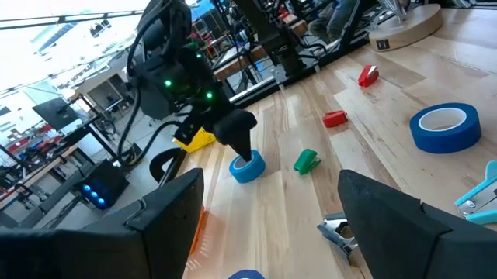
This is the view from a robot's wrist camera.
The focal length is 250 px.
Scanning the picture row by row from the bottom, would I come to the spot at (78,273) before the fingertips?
Yes
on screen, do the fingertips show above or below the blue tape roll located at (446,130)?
Below
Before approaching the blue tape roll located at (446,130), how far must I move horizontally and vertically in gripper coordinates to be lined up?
18.9 centimeters right, 2.0 centimeters down
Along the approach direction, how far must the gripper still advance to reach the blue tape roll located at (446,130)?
Approximately 14.6 centimeters
